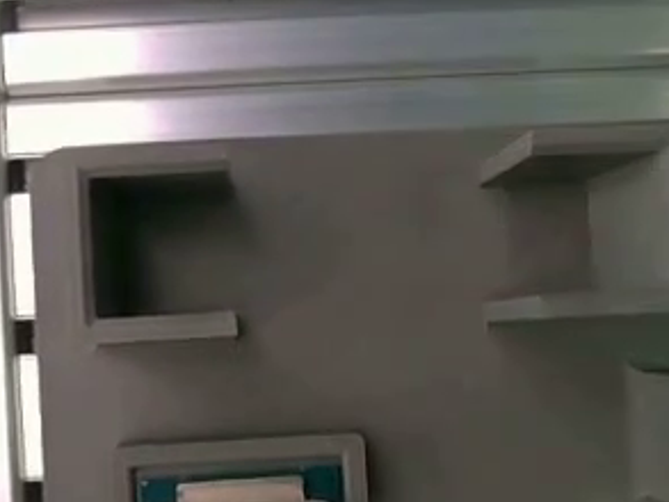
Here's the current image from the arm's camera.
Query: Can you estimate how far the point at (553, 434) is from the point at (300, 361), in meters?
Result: 0.064 m
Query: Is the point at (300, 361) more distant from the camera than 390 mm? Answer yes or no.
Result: No
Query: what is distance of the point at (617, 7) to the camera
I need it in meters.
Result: 0.242 m
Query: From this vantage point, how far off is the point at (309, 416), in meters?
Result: 0.216 m
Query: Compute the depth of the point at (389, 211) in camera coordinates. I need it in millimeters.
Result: 223 mm
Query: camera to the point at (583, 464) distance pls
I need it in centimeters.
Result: 22.4 cm
